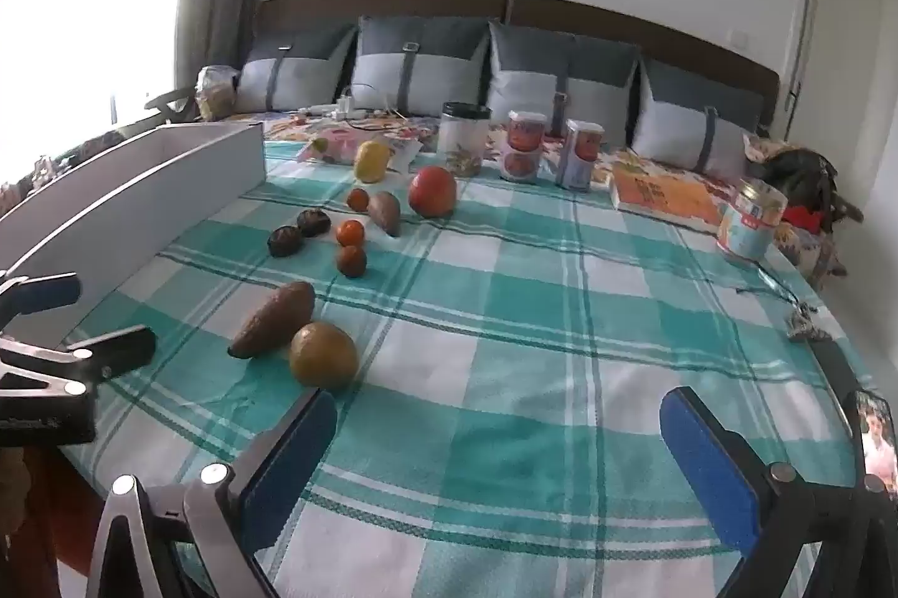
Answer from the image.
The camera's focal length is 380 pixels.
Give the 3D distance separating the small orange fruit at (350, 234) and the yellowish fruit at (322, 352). about 19.9 cm
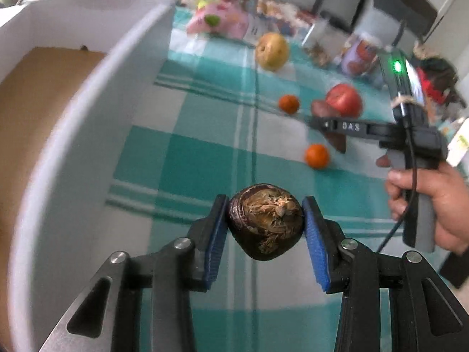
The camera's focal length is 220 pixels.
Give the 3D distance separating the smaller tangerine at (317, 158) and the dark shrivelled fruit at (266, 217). about 18.0 cm
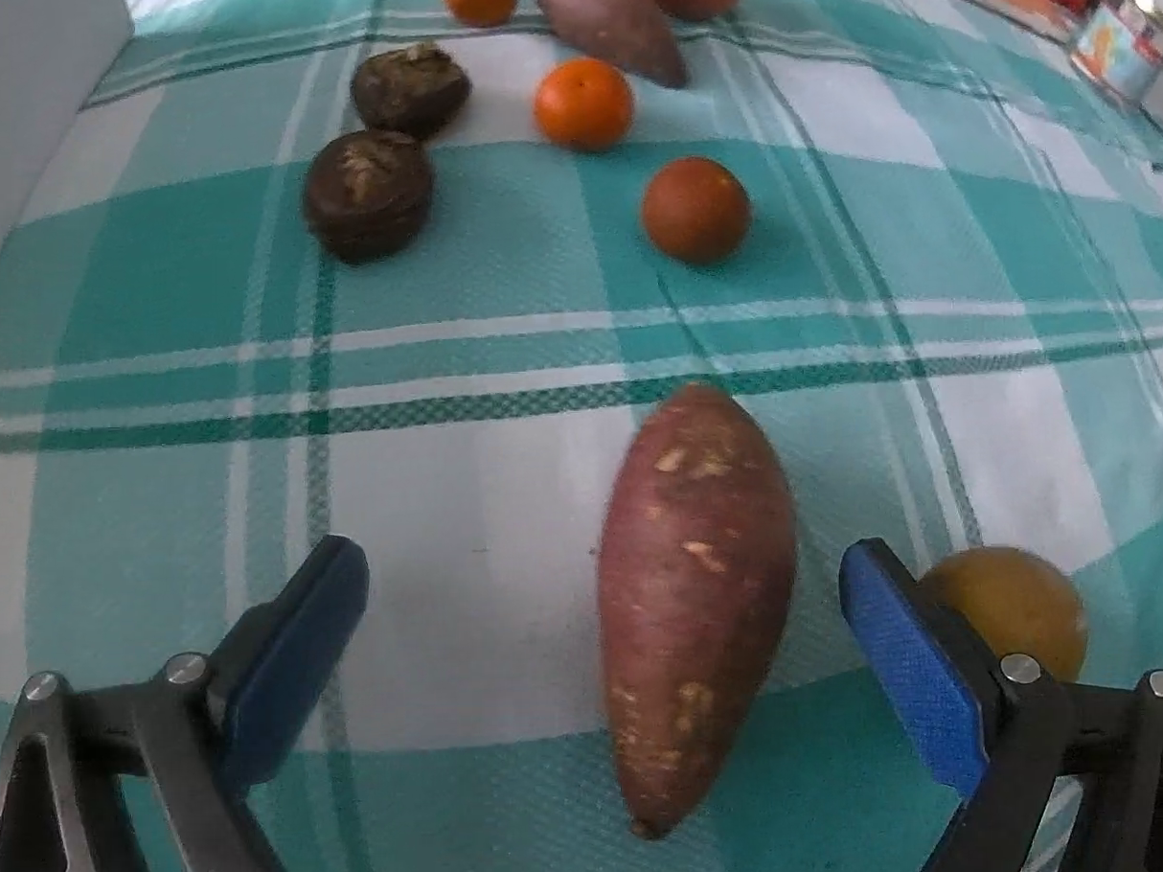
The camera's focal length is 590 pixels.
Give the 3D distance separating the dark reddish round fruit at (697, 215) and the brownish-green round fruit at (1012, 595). about 12.2 cm
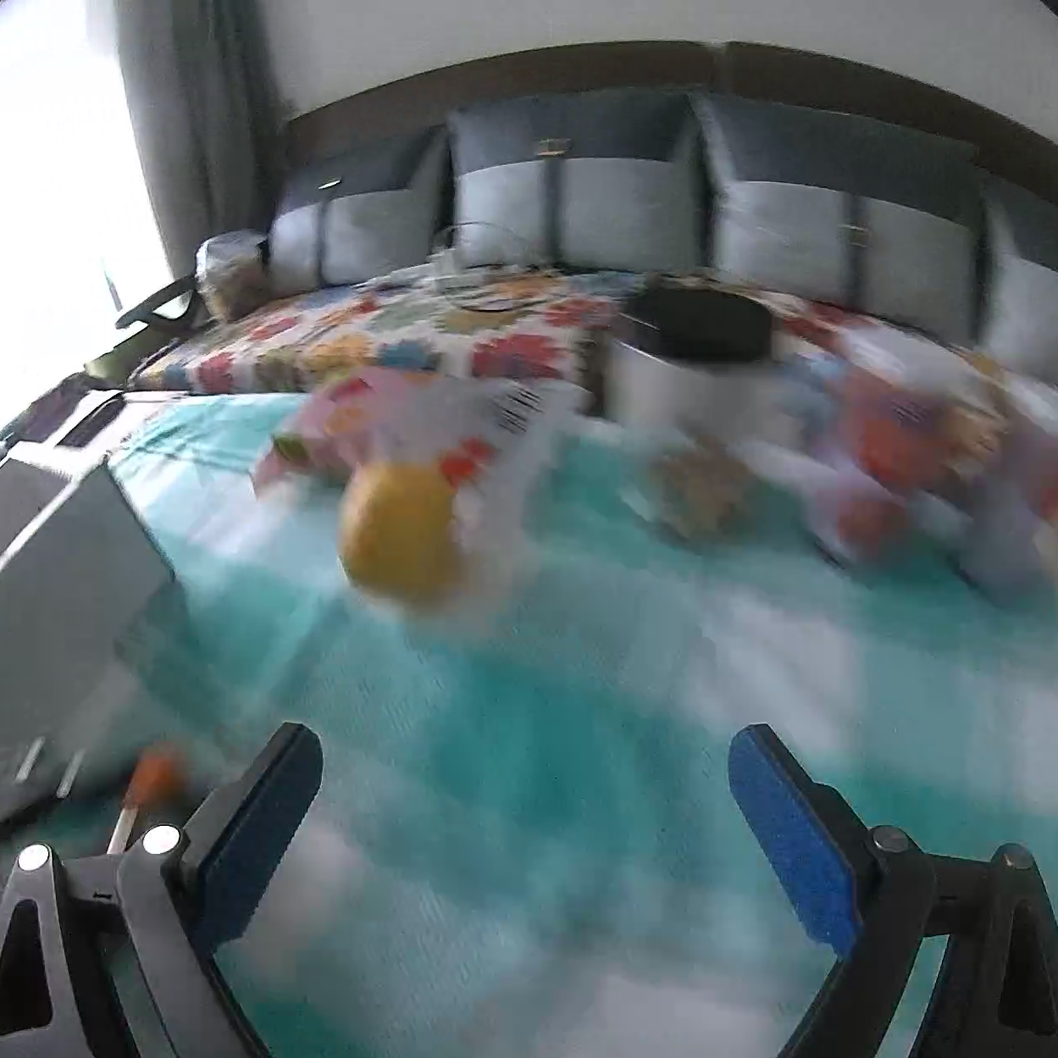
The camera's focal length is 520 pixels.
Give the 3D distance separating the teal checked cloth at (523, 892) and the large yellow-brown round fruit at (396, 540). about 15.2 cm
